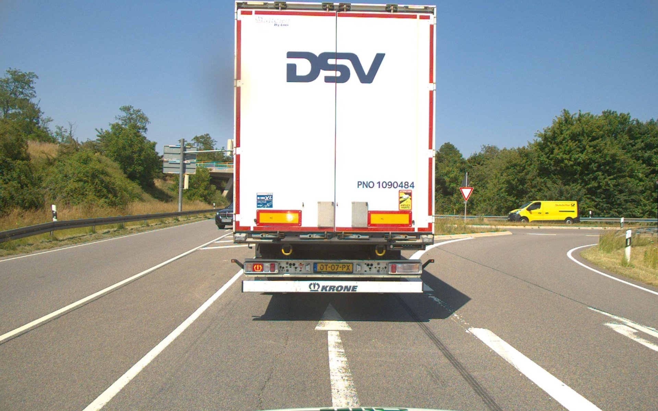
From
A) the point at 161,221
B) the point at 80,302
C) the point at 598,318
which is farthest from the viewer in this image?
the point at 161,221

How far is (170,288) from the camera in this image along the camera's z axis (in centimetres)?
991

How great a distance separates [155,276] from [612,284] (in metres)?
9.55

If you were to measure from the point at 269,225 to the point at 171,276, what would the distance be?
17.2ft

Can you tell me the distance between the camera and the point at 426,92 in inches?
294

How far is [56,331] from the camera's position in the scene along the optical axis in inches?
262

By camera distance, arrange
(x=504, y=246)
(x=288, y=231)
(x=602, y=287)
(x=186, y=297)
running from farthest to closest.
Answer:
(x=504, y=246), (x=602, y=287), (x=186, y=297), (x=288, y=231)

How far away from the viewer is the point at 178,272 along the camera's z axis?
12.1 metres

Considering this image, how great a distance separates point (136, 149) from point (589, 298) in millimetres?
67311

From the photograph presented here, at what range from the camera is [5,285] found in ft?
32.8

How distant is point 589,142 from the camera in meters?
51.1

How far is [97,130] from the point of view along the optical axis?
242 ft

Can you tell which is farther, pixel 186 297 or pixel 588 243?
pixel 588 243

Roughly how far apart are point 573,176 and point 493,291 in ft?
153

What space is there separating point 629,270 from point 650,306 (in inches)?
234

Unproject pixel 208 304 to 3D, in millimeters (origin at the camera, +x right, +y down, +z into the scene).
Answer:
(-1911, 1481, 8421)

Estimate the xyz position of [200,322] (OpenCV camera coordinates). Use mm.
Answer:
(-1720, 1472, 7108)

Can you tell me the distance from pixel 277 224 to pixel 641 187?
172 ft

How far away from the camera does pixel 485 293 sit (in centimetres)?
973

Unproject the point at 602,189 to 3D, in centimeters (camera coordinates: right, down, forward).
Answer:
(2471, -109, 5103)

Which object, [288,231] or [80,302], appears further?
[80,302]

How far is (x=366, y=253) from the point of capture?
30.2 ft

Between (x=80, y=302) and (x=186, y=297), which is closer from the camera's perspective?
(x=80, y=302)
